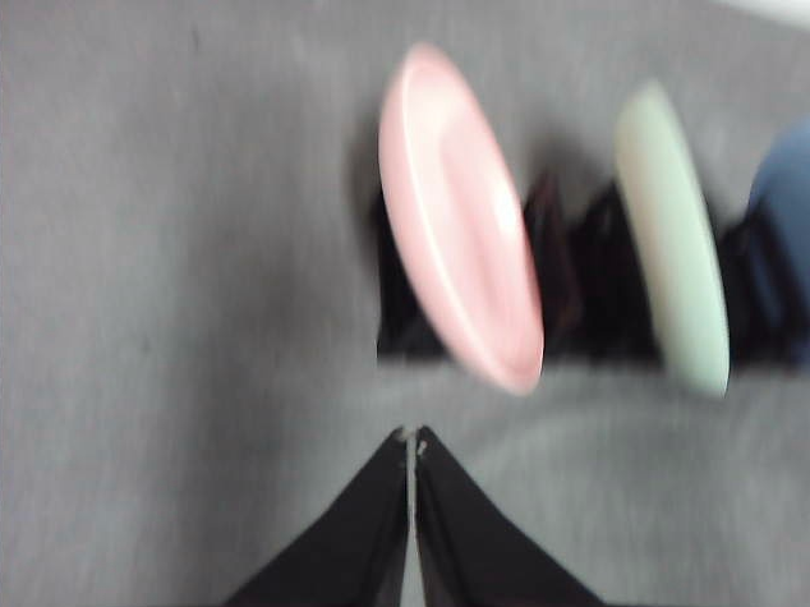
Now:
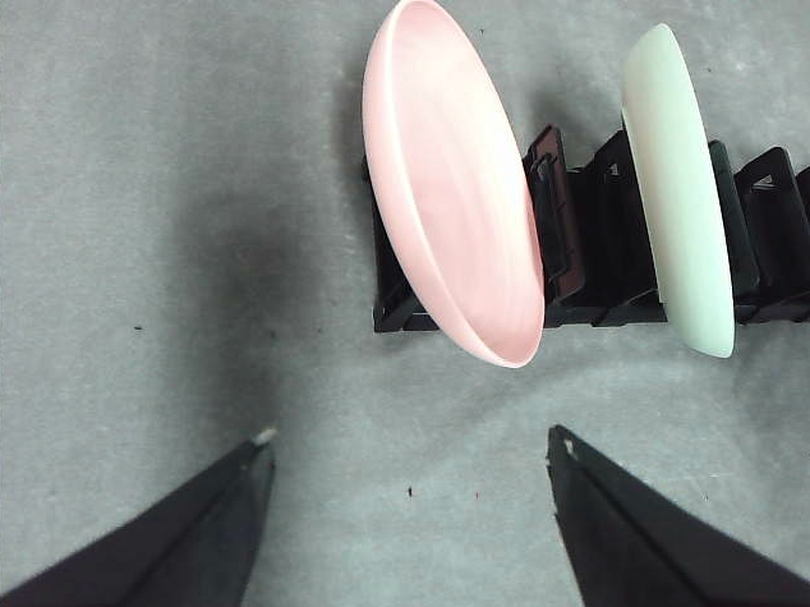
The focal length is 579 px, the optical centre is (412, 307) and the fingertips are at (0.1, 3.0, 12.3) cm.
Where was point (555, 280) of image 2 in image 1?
[554, 317]
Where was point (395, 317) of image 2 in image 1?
[397, 348]
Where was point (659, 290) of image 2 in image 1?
[656, 332]
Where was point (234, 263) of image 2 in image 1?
[245, 293]
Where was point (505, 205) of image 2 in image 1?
[506, 247]
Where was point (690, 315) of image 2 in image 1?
[686, 357]
